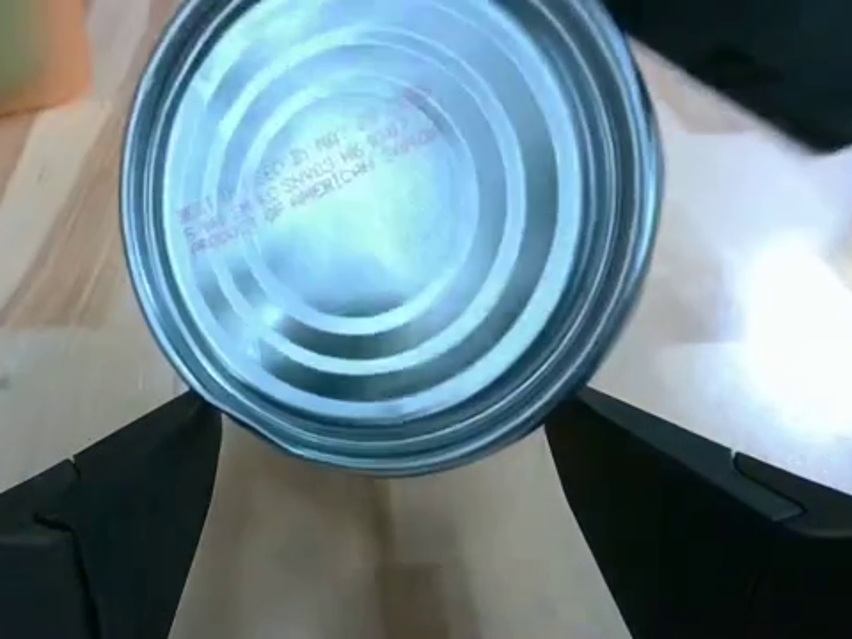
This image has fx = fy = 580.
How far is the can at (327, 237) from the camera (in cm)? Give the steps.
Physical span ~ 8.6 cm
Edges: (125, 237), (652, 237)
Span in pixels = 652 - 125 = 527 px
Distance = focal length * physical span / span in pixels = 580 * 8.6 / 527 = 9.5 cm
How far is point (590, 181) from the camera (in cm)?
8.9
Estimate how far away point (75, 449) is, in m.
0.132
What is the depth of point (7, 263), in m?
0.173
